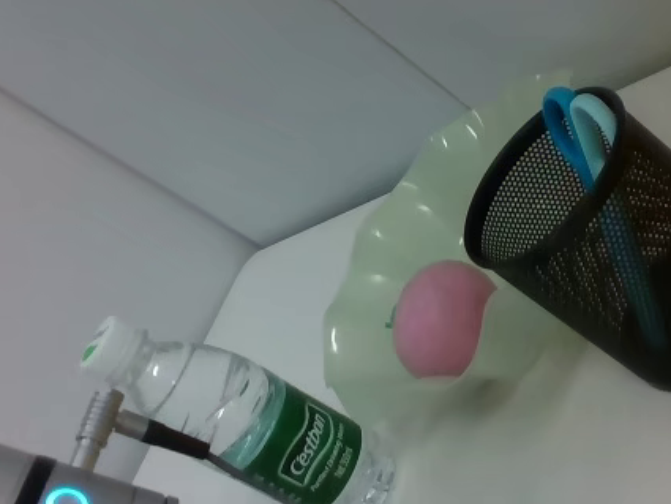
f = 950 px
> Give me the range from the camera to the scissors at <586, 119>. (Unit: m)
0.352 metres
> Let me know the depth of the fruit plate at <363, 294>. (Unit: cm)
58.8 centimetres
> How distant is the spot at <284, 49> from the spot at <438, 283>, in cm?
26.7 centimetres
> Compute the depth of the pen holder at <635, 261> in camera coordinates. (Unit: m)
0.346 metres
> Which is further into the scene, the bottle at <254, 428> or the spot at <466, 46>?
The spot at <466, 46>
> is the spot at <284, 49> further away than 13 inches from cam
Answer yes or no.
Yes
